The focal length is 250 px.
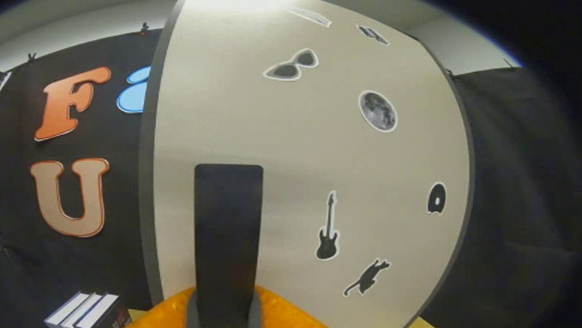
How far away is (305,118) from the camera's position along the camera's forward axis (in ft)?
0.59

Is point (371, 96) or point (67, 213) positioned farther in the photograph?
point (67, 213)

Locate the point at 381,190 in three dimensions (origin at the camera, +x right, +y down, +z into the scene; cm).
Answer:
(8.1, 2.3, 20.8)

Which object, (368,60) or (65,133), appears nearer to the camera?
(368,60)

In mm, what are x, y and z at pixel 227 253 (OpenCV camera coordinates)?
(-30, 51, 112)

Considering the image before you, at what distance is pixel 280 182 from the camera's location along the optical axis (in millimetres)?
170

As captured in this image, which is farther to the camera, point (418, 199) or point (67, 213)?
point (67, 213)

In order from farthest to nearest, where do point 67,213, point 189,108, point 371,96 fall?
point 67,213 → point 371,96 → point 189,108

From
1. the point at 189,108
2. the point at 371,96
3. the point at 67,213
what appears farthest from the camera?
the point at 67,213

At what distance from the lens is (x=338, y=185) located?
0.19 meters

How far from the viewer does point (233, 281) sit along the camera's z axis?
11.3 centimetres

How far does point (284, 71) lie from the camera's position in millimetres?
176

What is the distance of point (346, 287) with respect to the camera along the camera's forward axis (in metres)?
0.20

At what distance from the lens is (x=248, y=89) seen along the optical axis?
165 millimetres

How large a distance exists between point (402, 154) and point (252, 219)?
0.546 ft

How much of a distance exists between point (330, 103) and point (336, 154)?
0.150 feet

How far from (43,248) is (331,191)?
839 mm

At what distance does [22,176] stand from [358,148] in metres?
0.88

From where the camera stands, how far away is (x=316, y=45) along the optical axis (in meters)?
0.19

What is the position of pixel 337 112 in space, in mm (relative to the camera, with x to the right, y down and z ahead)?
(38, -47, 191)

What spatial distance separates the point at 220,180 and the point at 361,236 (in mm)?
146

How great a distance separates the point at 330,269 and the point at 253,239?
111mm

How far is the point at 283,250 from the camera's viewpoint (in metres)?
0.17
